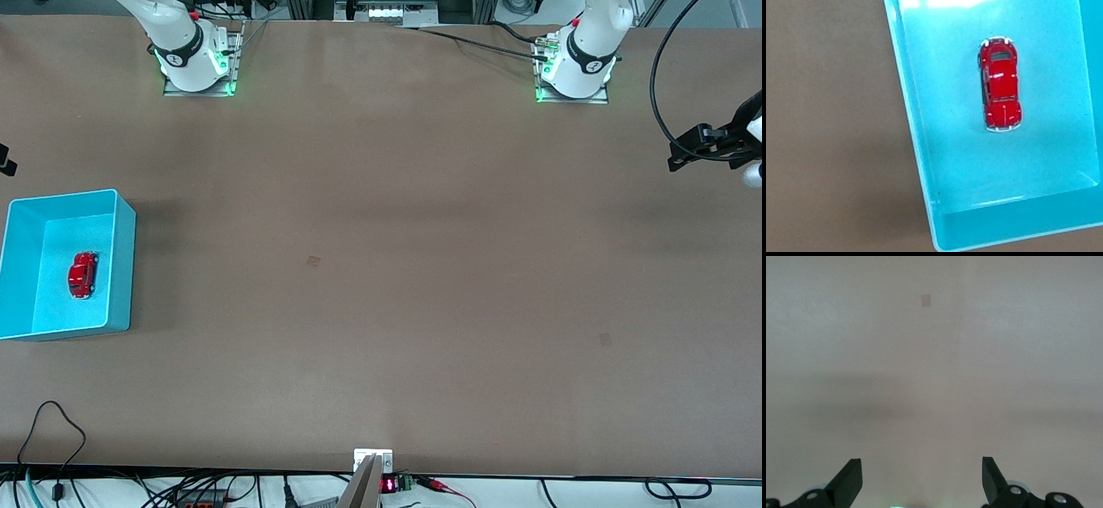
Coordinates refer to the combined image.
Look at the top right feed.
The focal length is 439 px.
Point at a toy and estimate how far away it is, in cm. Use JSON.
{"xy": [1000, 84], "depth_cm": 51.9}
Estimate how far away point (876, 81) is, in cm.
55.9
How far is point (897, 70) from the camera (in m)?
0.557
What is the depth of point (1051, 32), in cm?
54.5
